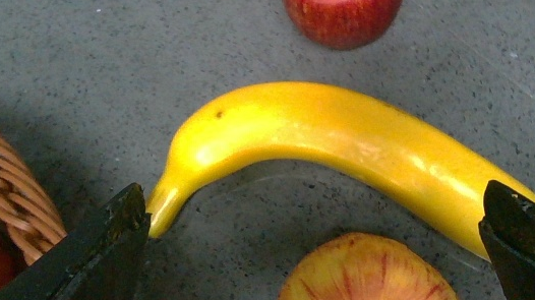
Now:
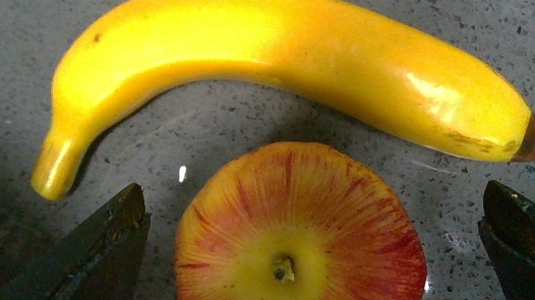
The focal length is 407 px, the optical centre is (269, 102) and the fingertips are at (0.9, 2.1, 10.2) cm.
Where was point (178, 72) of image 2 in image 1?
[276, 151]
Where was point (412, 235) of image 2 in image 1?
out of view
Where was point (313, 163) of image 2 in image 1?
[403, 265]
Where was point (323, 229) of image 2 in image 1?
out of view
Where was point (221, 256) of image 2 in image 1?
out of view
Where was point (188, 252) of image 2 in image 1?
out of view
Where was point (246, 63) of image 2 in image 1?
[339, 158]
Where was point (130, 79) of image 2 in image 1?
[240, 153]
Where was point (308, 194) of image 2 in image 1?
[398, 291]
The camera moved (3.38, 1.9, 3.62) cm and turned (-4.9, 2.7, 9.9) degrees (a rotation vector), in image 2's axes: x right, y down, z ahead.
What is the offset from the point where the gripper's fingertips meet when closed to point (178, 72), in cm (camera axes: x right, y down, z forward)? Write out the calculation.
Match in image 1: (276, 151)
Lens distortion: small
With the camera's turn undone = (276, 151) rotated by (4.9, -2.7, -9.9) degrees = (262, 116)
Parallax in x = 262 - 178 = 84 px
Pixels from centre = 262 - 269 = -7 px
Depth = (focal length · move right - pixels from centre · move ahead) / parallax = (407 · 3.38 - (-7) · 3.62) / 84 = (1375.66 - (-25.34)) / 84 = 1401 / 84 = 16.7 cm
Right of the camera = (x - centre x) · depth / focal length = (178 - 269) · 16.7 / 407 = -3.7 cm
Down from the camera = (y - centre y) · depth / focal length = (72 - 102) · 16.7 / 407 = -1.2 cm
Offset = (right, down, depth) - fingertips = (-3.7, -1.2, 16.7) - (0.9, 2.1, 10.2) = (-4.6, -3.3, 6.5) cm
Between the fingers? no
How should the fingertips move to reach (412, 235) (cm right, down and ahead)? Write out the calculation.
Match in image 1: out of view, so can't triangulate
Depth ≈ 9.8 cm
Right of the camera = (x - centre x) · depth / focal length = (412 - 269) · 9.8 / 407 = 3.4 cm
Down from the camera = (y - centre y) · depth / focal length = (235 - 102) · 9.8 / 407 = 3.2 cm
Offset = (right, down, depth) - fingertips = (3.4, 3.2, 9.8) - (0.9, 2.1, 10.2) = (2.5, 1.1, -0.4) cm
Between the fingers? maybe
